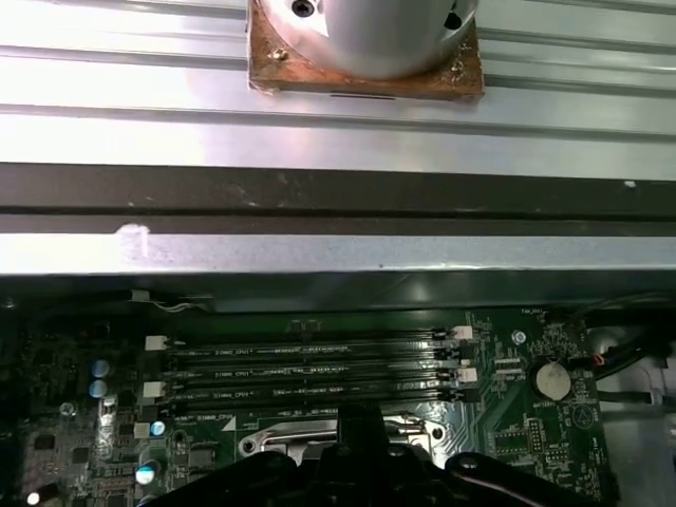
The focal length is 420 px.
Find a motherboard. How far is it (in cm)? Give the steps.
Location: (139, 406)
Edges: (25, 412), (598, 401)
Apparent span = sqrt((598 - 25)**2 + (412 - 401)**2) = 573 px
Physical span ~ 29.0 cm
Depth = focal length * physical span / apparent span = 420 * 29.0 / 573 = 21.3 cm
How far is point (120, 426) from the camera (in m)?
0.193
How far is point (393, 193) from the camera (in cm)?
7.5
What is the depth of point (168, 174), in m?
0.070
